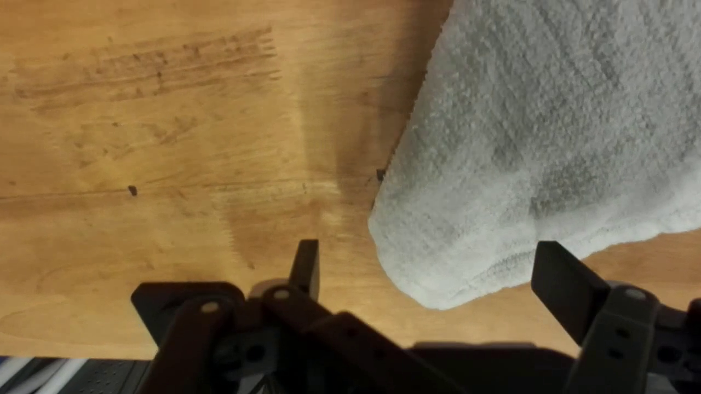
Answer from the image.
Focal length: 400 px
How far into the scene is the towel at 525,136, counting from the camera in cm? Roughly is fine. Number only.
16

How far into the scene is pixel 574,213, counting from the camera in cm? Roughly is fine. Number only.
18

How far into the scene is pixel 620,195, counting from the camera in cm? Roughly is fine. Number only.
18

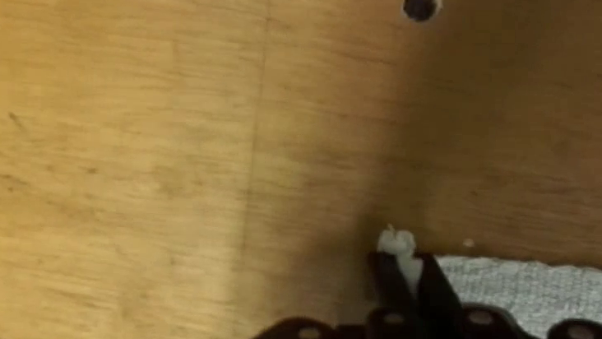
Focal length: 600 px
How far into the scene is pixel 16,296, counting from the camera in cm? Roughly is fine. Number only.
19

How far into the scene is pixel 36,207, counting from the camera in cm? Roughly is fine. Number only.
18

How far into the scene is pixel 489,97, counting from the camera in cm? Roughly is fine. Number only.
17

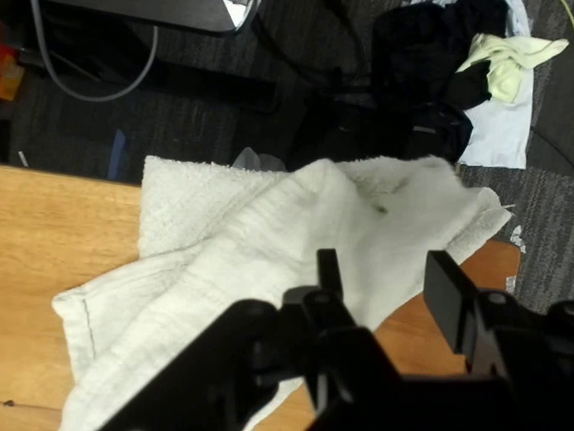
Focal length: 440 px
How far into the scene is pixel 118,141, counting from the camera in cm? Roughly is fine. Number only.
125

How far into the scene is the towel at 255,251, counting from the camera in cm? Roughly is fine. Number only.
25

How far into the scene is pixel 541,310, counting from the camera in cm? Roughly is fine. Number only.
131

